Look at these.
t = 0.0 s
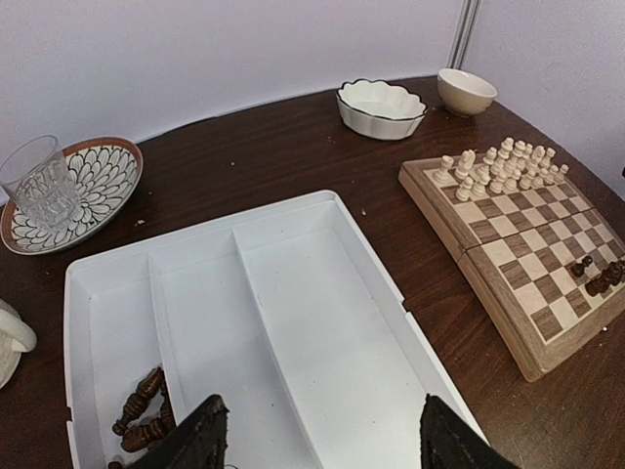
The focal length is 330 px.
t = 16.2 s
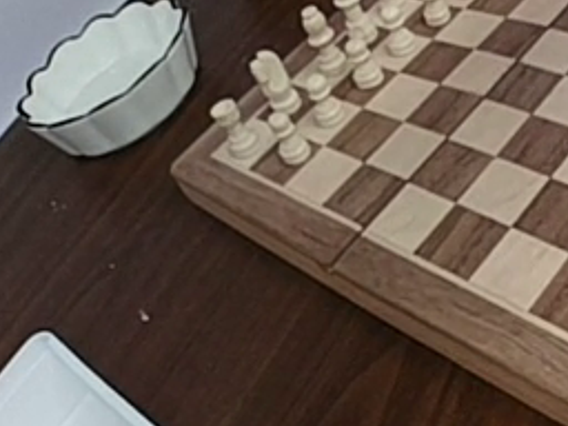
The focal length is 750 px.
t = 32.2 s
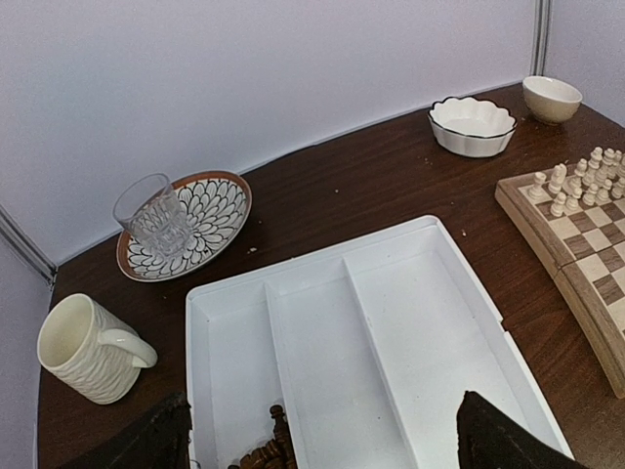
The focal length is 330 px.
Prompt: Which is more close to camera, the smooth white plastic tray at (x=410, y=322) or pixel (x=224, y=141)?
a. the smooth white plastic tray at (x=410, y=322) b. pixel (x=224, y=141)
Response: a

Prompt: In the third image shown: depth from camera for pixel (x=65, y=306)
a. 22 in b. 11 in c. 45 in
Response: b

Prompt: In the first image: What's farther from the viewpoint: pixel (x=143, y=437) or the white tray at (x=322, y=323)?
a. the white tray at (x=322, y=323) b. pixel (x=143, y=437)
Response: a

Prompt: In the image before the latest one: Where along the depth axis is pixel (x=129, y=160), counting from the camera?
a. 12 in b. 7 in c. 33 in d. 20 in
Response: d

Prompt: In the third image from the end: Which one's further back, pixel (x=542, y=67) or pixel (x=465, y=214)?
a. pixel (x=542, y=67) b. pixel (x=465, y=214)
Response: a

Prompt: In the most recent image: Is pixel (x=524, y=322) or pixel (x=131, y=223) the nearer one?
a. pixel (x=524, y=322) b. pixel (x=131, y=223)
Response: a

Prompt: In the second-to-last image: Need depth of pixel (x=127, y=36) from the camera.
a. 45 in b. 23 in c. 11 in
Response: b

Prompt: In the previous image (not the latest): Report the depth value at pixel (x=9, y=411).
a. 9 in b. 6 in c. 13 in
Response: c

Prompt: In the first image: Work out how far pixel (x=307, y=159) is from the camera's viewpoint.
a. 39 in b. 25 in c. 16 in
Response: c

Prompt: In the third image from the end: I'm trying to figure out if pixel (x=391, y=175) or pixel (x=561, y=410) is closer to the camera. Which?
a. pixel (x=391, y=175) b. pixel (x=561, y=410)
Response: b

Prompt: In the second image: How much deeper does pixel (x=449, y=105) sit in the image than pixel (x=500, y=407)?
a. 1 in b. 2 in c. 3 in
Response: c

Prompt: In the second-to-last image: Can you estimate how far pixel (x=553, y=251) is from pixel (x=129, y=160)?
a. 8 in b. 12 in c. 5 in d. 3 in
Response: b

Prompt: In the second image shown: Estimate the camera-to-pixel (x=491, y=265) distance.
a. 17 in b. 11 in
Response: b

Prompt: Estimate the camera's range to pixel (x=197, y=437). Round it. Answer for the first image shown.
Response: 3 in

